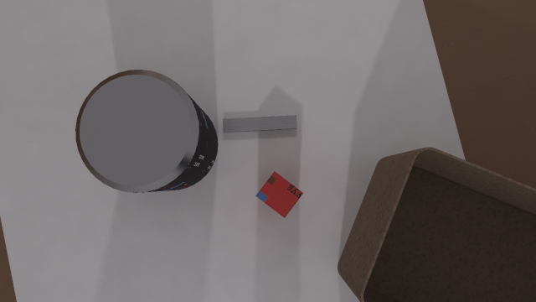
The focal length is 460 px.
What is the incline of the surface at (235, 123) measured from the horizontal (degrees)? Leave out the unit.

0

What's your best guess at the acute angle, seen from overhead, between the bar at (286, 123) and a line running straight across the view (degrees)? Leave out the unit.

3

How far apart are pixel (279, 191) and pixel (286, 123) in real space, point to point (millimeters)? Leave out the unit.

75

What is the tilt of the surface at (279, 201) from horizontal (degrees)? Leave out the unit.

0

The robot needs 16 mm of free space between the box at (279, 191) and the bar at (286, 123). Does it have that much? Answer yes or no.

yes

